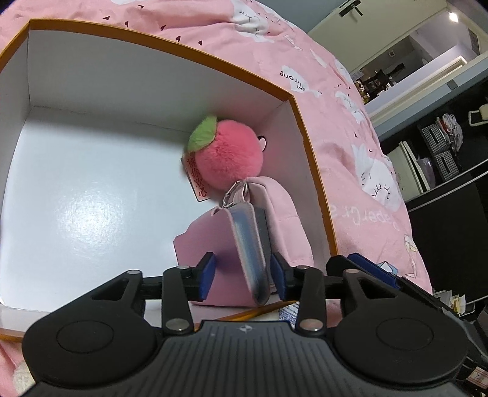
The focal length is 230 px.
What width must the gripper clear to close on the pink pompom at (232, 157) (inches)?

3.1 in or so.

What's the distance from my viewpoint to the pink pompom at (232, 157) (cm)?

Close to 23.7 cm.

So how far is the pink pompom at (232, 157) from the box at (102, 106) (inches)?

I get 6.4 in.

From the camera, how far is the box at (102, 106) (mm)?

200 mm from the camera.

